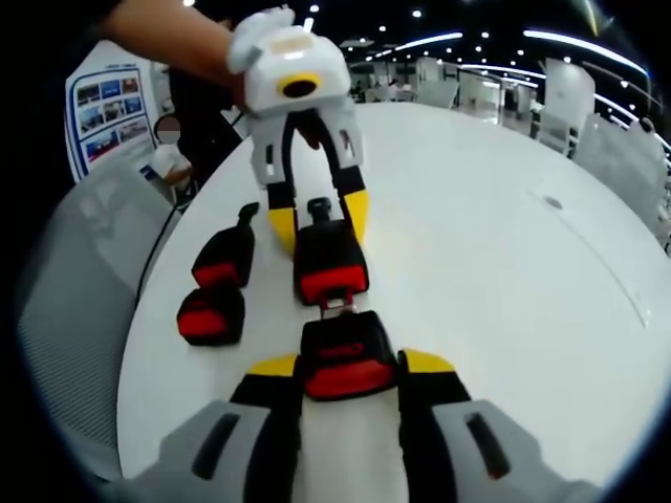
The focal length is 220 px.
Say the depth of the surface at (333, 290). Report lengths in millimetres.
152 millimetres
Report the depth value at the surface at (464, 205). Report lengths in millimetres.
236 millimetres
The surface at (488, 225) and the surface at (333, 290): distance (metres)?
0.185 metres
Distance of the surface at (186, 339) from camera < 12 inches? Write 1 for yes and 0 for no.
1
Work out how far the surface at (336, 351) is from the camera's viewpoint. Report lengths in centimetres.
10.6 centimetres
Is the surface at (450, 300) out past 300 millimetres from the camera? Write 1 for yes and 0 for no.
0
